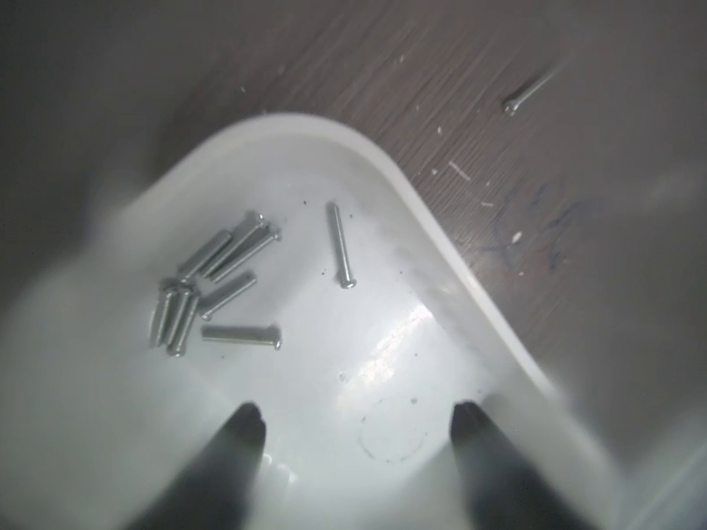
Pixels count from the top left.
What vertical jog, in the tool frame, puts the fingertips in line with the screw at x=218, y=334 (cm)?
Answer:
2.0 down
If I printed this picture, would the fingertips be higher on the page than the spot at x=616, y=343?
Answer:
no
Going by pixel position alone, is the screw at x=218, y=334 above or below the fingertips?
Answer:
above
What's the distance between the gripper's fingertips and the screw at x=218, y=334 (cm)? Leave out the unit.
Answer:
9.9
